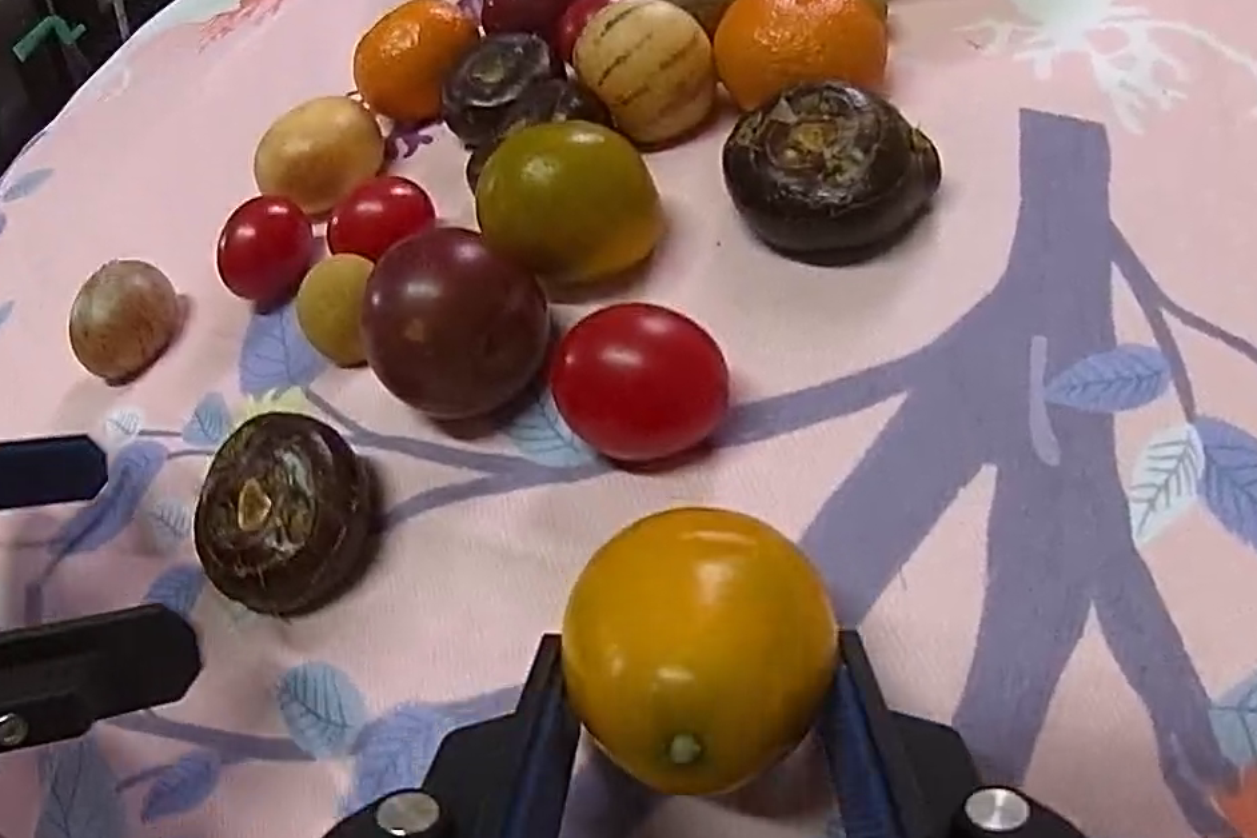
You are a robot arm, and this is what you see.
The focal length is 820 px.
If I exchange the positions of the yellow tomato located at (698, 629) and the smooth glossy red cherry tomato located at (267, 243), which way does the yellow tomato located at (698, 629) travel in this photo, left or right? Left.
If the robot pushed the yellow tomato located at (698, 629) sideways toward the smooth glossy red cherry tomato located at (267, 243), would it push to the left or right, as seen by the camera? Left.
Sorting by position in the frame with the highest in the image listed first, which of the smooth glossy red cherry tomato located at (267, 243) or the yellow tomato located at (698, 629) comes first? The smooth glossy red cherry tomato.
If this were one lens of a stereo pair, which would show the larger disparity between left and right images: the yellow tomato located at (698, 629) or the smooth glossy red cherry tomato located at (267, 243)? The yellow tomato.
